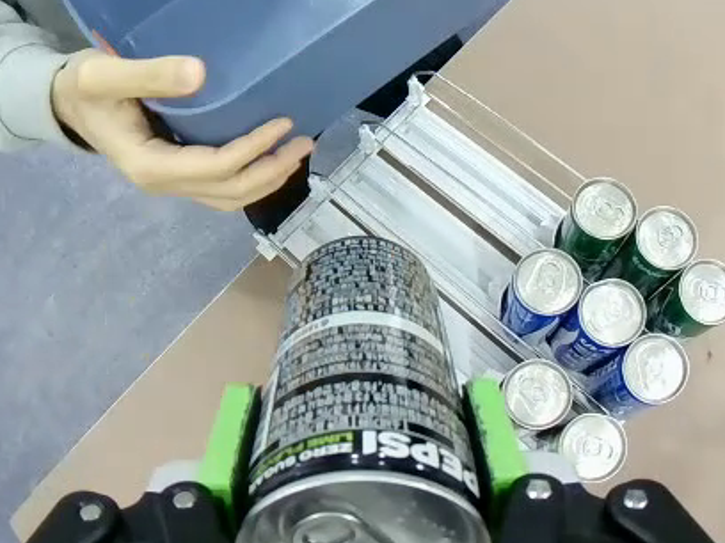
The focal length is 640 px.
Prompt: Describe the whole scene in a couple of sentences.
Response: A gripper holds a dark patterned Pepsi can over a brown surface with a clear, slotted rack on it. Green, blue and other drink cans are clustered at one end of the rack. At the upper left, a hand in a light sleeve is beside a blue-grey plastic bin, with a grey floor below.

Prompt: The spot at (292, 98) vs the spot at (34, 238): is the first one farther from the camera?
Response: no

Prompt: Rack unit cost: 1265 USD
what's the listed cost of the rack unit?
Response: The rack unit is listed at 1265 USD.

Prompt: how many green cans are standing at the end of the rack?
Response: Three green cans

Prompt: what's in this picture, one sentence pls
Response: A gripper with green-padded jaws holds a Pepsi can near a clear rack and a group of drink cans, while a person's hand is by a blue-grey bin.

